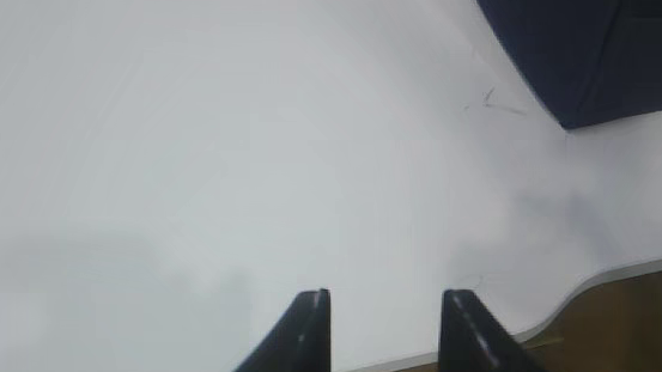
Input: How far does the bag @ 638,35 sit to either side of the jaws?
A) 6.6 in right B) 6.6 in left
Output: A
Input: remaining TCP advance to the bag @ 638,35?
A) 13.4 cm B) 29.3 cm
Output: B
